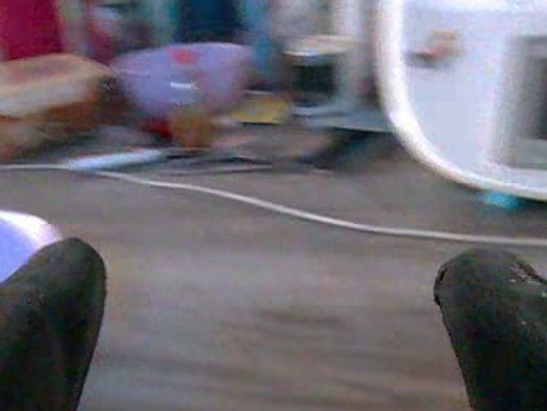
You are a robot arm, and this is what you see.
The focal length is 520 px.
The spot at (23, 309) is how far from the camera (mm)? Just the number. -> 66
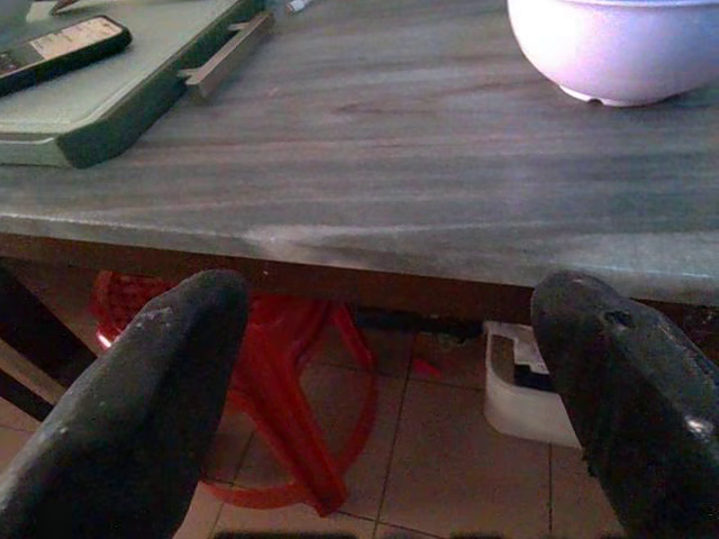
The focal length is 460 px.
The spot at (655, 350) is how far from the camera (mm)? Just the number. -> 67
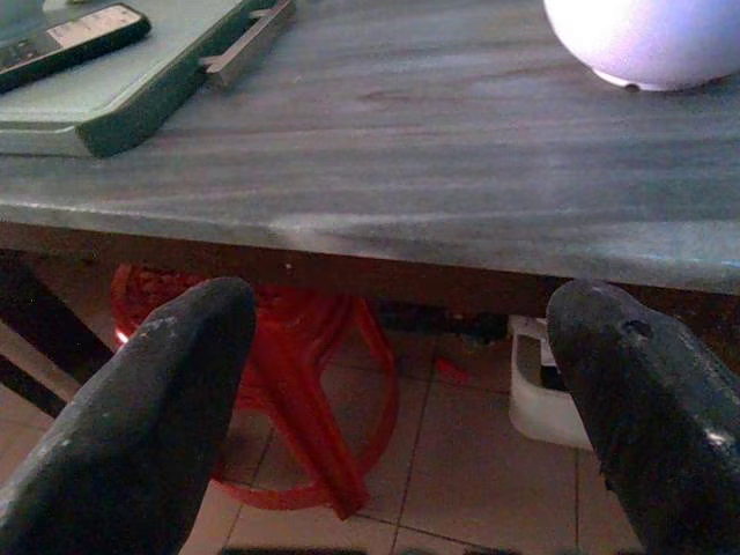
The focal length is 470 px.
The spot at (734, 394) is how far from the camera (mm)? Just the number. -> 61
